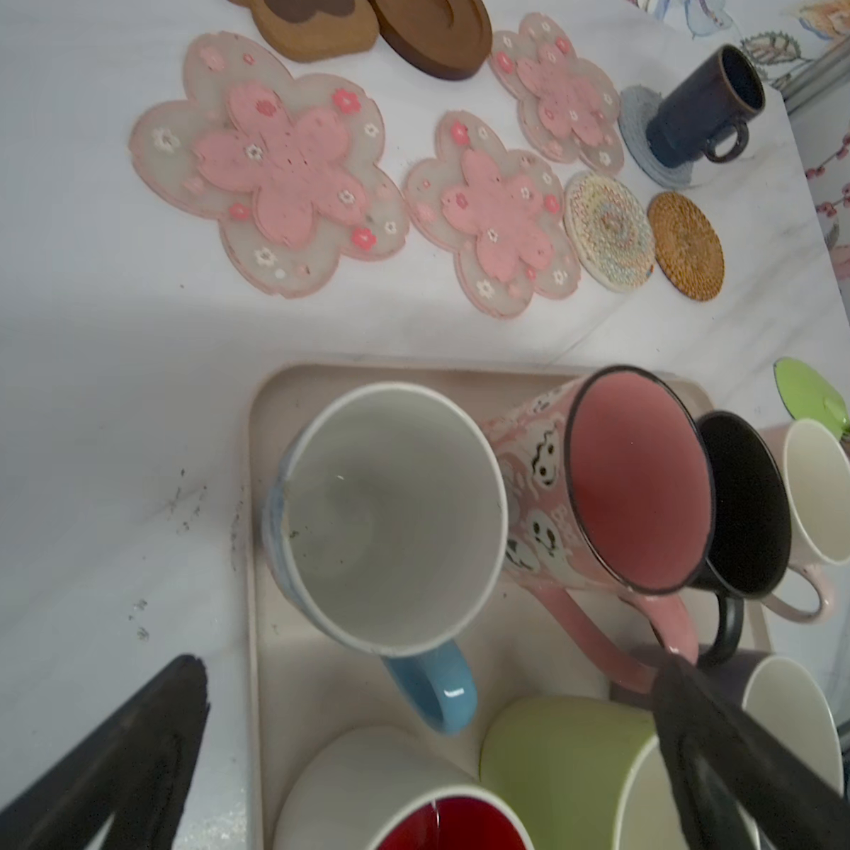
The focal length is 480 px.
Q: Sighting down the gripper, is the pink translucent flower coaster seen at (x=260, y=154) within 5 cm of that line? Write 1 for yes and 0 for no.
A: 0
Q: How deep is the front-row pink flower coaster seen at (x=486, y=196) relative to the fingertips, in the gripper's pointing direction? Measure in centimetres. Round it. Number only.
A: 32
Q: The front-row pink flower coaster seen at (x=486, y=196) sits on which side of the fingers, left or right?
A: right
Q: What is the Euclidean distance from the gripper fingertips to the handle seen at (x=434, y=680)? Measure in centimetres. Round it. Number only.
A: 8
Q: What's the image-vertical offset of the front-row pink flower coaster seen at (x=486, y=196) from the gripper's line in the wrist camera? Measure in centimetres. Round it. Number only. Count up as positive.
A: +6
Q: If we only count the gripper's forward direction, how far is the pink translucent flower coaster seen at (x=260, y=154) from the fingertips? Measure in centimetres. Round it. Number only.
A: 25
